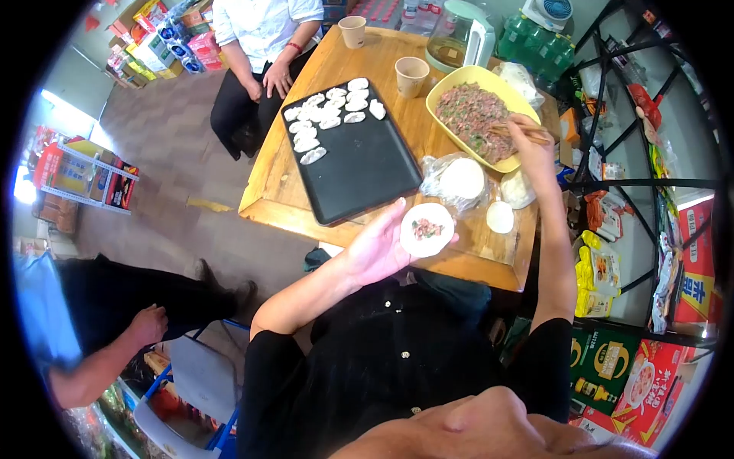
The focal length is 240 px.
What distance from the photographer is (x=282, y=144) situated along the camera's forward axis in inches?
18.92

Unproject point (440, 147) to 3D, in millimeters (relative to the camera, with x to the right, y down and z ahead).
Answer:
(149, -190, 476)

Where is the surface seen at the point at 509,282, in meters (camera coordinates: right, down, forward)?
(0.303, 0.106, 0.448)

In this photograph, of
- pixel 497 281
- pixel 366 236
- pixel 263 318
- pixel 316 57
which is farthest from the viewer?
pixel 316 57

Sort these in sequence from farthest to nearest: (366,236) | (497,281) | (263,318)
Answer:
(497,281) → (263,318) → (366,236)

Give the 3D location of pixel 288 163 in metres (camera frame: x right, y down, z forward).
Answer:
(-0.184, -0.154, 0.477)

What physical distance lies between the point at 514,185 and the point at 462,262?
0.20 meters

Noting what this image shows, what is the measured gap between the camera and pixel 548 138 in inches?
10.26

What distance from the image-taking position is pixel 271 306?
0.35 m

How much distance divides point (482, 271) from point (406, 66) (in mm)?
503

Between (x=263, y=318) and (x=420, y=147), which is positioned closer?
(x=263, y=318)

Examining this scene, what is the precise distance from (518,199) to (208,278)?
1405 mm

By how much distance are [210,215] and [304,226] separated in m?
1.06

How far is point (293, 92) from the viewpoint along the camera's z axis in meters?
0.50

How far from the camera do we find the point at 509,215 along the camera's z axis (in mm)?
452

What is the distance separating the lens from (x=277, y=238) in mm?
1116

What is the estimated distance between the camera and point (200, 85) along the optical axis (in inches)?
56.98

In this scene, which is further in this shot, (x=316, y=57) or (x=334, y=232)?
(x=316, y=57)

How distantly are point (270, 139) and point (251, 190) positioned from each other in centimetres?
12.9

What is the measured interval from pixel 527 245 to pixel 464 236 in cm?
16.5

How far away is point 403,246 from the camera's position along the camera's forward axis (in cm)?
32.0

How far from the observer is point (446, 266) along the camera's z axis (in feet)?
1.46
